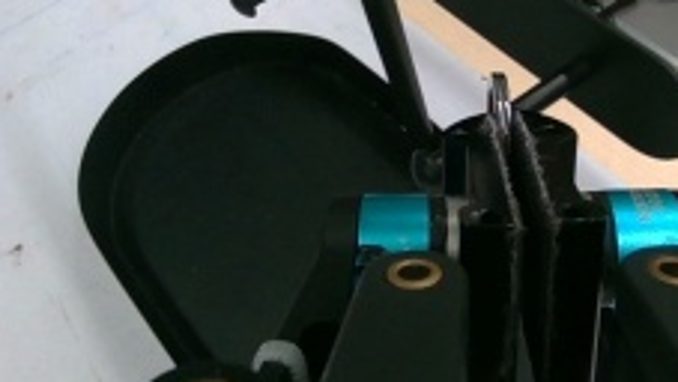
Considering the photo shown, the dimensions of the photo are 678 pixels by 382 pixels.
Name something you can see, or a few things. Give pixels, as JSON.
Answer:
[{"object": "small metal ring", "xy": [494, 99]}]

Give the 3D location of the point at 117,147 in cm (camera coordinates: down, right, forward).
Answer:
(-2.4, -11.7, 37.1)

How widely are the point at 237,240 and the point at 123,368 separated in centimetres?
7.5

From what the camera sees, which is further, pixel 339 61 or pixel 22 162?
pixel 22 162

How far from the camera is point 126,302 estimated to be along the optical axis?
0.333m

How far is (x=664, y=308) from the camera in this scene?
6.1 cm

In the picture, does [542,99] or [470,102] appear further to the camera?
[470,102]

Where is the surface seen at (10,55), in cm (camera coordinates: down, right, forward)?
(-8.9, -20.9, 44.8)

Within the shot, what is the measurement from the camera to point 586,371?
81 mm

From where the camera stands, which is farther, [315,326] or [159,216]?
[159,216]

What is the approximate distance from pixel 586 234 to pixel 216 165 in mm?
302

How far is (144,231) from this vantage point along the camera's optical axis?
1.139ft

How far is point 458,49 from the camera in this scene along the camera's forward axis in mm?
378

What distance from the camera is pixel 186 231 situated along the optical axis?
343 millimetres

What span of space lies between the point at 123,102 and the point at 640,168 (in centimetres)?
27.8

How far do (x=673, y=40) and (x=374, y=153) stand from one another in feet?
3.536

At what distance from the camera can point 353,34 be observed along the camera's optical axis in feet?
1.273

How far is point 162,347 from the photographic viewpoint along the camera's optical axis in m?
0.316
